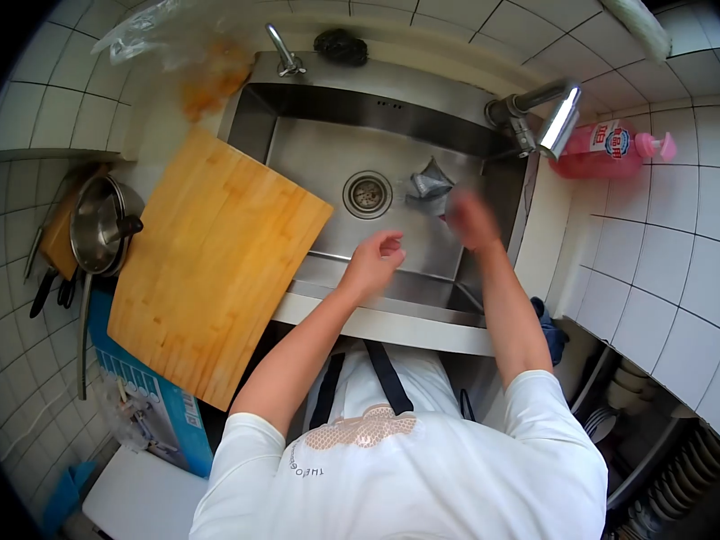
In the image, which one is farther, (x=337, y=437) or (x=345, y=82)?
(x=345, y=82)

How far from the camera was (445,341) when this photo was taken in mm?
501

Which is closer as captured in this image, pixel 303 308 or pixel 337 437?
pixel 337 437

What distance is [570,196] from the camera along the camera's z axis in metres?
0.425

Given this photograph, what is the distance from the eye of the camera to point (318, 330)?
34.0cm

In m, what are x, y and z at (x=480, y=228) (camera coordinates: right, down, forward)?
(0.198, -0.069, 0.423)

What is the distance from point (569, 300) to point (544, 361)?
0.567ft

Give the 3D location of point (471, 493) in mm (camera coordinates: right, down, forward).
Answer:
(92, 193, 166)

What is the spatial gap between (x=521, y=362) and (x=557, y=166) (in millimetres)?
375

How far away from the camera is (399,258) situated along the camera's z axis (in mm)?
404

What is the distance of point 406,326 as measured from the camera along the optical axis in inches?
19.66

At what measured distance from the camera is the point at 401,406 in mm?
379

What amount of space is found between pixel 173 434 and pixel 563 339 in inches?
40.80

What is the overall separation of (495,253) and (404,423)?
30.0 cm

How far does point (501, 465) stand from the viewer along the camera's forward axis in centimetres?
18.3

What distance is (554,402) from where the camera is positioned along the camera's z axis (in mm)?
231

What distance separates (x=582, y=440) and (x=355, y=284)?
0.334m

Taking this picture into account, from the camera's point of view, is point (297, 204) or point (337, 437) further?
point (297, 204)

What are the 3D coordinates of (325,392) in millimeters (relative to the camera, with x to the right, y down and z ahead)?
(-66, 225, 475)

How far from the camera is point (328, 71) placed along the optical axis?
397 mm

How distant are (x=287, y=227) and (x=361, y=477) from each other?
374mm
